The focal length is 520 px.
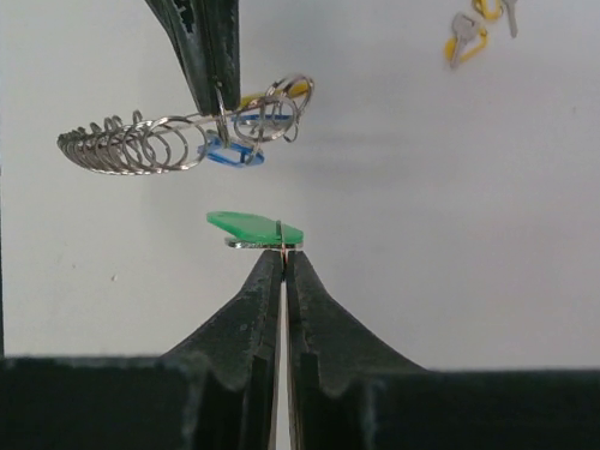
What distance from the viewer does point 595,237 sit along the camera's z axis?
0.550 meters

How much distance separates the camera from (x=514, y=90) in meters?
0.496

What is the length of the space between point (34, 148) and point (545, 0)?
0.486 m

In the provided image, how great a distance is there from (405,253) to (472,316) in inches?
3.84

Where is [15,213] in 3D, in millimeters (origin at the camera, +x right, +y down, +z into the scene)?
(-185, -8, 330)

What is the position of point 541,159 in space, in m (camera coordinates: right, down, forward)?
(0.241, -0.066, 0.514)

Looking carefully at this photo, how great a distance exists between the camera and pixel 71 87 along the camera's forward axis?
13.32 inches

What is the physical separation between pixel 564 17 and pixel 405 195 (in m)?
0.266

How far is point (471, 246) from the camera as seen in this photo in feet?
1.585

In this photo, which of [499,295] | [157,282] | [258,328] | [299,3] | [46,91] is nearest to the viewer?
[258,328]

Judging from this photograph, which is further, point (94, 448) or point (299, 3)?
point (299, 3)

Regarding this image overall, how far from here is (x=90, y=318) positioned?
352 millimetres

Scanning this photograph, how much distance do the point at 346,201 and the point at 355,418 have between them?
1.291 feet

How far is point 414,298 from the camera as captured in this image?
1.508ft

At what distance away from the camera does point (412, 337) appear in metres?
0.461

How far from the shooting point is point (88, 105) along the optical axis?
0.344 meters

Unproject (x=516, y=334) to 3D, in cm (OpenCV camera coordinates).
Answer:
(21.1, 10.6, 51.1)

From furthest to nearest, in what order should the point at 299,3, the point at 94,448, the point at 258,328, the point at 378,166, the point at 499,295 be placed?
the point at 499,295, the point at 378,166, the point at 299,3, the point at 258,328, the point at 94,448

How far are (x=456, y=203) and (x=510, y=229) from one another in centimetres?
7.1

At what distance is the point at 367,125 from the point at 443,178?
0.090 m

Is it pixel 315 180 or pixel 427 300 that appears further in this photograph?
pixel 427 300

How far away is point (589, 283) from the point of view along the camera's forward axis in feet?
1.802

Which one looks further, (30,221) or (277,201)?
(277,201)
